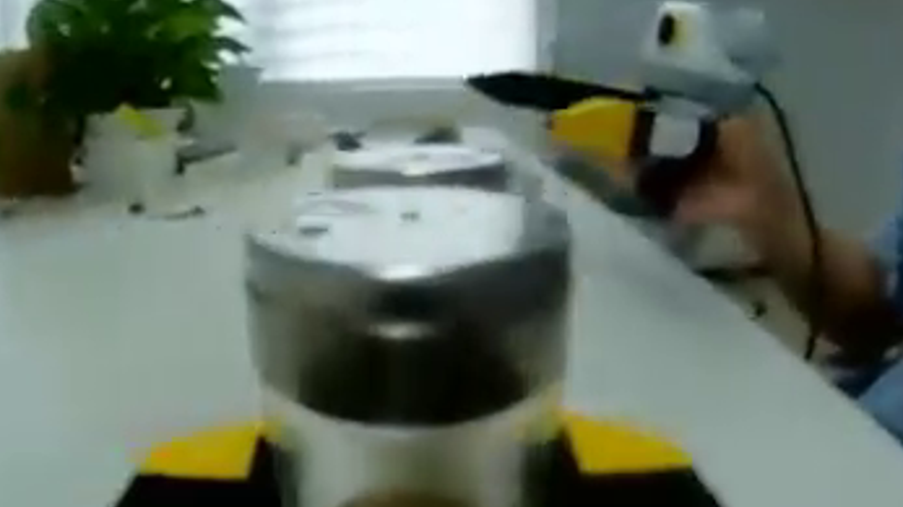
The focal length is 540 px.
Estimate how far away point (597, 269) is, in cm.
42.0
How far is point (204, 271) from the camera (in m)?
0.426
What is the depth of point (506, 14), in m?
2.245
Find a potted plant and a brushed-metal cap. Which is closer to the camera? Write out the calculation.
Potted plant: pixel (136, 50), depth ≈ 72.1 cm
Brushed-metal cap: pixel (409, 308), depth ≈ 7.1 cm
Depths: 7.1 < 72.1
Closer: brushed-metal cap
